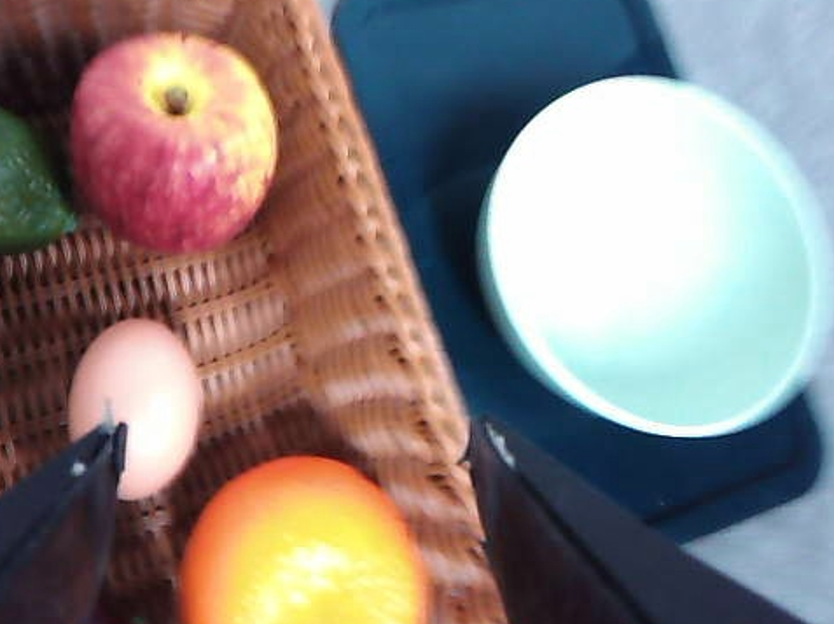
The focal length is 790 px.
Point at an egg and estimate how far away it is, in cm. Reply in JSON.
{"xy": [137, 374], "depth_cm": 26.1}
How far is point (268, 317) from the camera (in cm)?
31.6
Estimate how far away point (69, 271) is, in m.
0.304
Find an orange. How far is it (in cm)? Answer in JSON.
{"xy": [305, 581], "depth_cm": 23.7}
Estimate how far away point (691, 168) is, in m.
0.345
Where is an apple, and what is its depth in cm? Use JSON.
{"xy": [172, 126], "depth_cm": 24.9}
